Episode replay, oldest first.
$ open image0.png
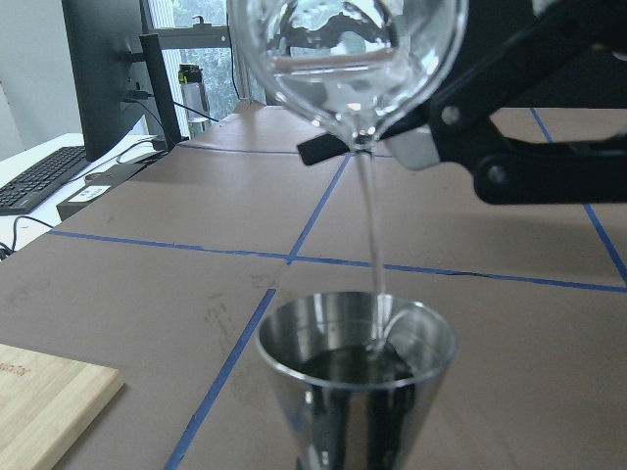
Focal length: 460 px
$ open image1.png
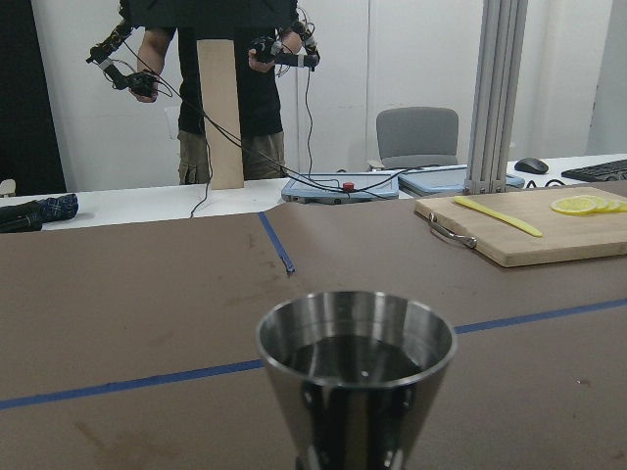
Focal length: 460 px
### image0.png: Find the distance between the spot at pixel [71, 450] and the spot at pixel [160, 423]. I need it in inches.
approx. 2.8 inches

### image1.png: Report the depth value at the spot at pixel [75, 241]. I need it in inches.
approx. 24.3 inches

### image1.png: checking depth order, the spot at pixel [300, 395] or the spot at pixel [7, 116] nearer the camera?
the spot at pixel [300, 395]

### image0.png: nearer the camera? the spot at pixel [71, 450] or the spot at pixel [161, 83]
the spot at pixel [71, 450]

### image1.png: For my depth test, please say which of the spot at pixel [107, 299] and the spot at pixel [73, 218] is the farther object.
the spot at pixel [73, 218]

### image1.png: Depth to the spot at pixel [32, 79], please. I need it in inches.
approx. 81.9 inches

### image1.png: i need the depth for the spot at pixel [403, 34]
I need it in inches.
approx. 102.8 inches

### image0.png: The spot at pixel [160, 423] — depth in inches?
approx. 15.1 inches

